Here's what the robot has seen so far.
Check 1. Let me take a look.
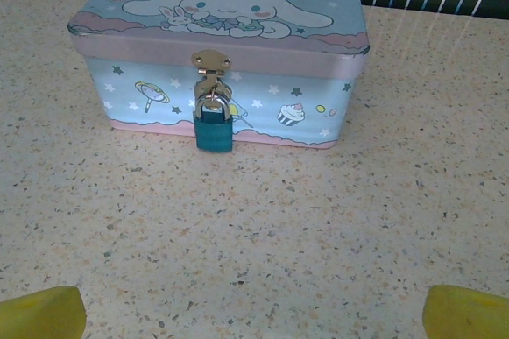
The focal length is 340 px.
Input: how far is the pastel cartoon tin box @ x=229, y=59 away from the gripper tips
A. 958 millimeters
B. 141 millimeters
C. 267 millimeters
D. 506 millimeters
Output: B
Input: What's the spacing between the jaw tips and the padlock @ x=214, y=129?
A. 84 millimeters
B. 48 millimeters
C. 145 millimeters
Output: C
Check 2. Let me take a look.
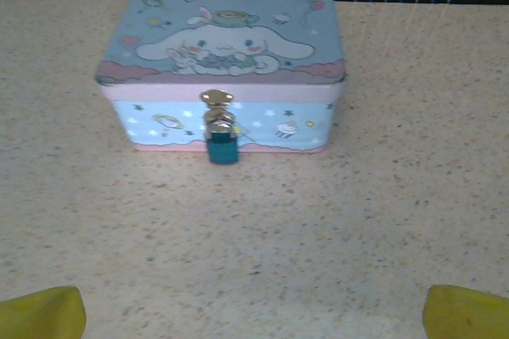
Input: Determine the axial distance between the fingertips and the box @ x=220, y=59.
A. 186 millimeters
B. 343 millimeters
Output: A
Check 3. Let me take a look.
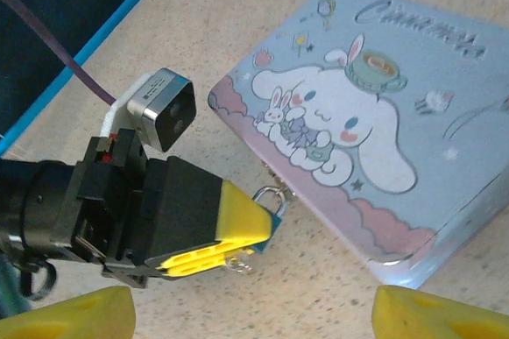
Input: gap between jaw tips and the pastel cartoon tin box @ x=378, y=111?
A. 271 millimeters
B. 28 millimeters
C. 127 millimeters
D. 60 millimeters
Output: C
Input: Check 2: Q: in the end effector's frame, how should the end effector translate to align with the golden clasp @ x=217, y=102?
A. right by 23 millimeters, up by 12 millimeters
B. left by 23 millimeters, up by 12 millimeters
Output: B
